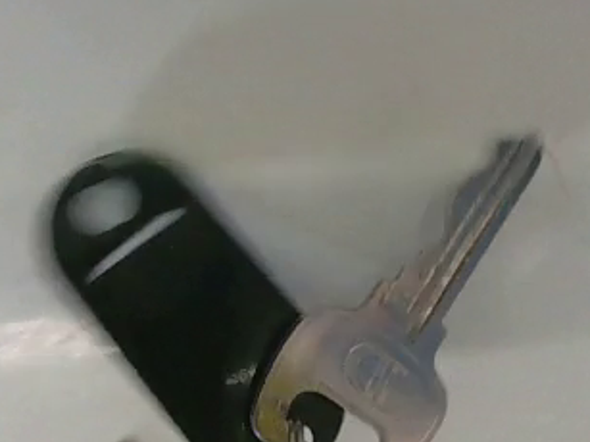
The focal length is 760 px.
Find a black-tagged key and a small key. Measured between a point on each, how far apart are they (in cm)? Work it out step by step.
Black-tagged key: pixel (191, 310), depth ≈ 10.0 cm
Small key: pixel (366, 356), depth ≈ 10.1 cm
Gap across the image ≈ 2.4 cm
Depth gap = 10.1 - 10.0 = 0.1 cm
Distance = √(gap across the image² + depth gap²) = √(2.4² + 0.1²) = 2.4 cm
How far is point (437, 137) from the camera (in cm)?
10.0
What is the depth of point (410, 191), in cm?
10.3
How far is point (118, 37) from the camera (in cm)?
9.3
